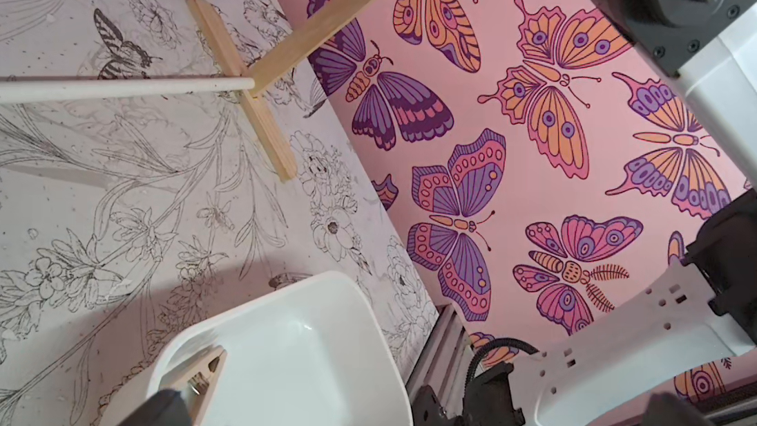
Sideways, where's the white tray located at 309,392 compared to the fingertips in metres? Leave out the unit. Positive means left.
0.098
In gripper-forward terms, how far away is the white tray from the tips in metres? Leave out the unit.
0.218
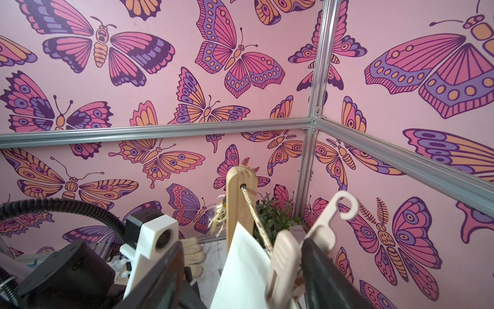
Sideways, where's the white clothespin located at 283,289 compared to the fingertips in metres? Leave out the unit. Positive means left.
-0.021
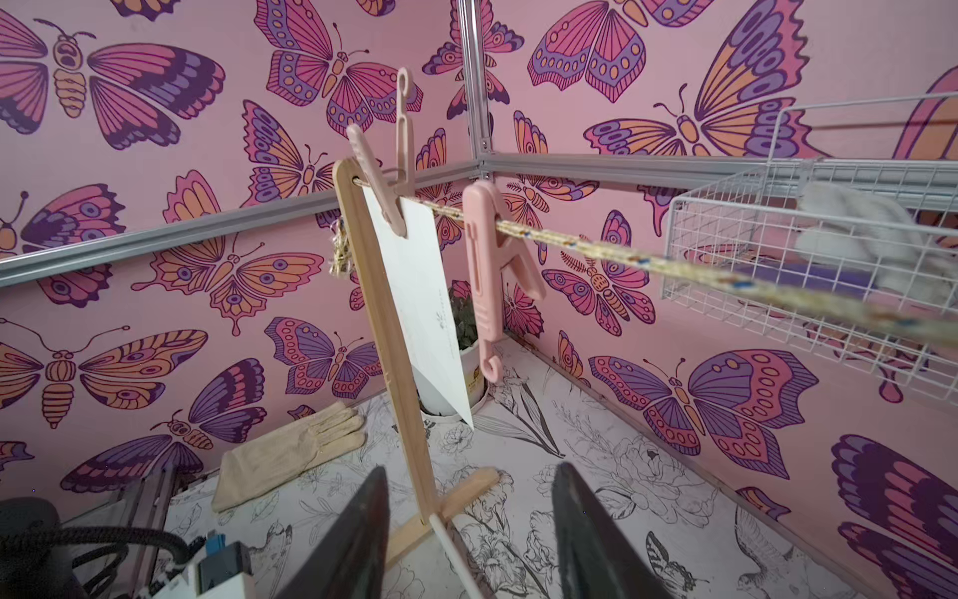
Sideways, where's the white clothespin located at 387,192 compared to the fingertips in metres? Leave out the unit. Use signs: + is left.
0.046
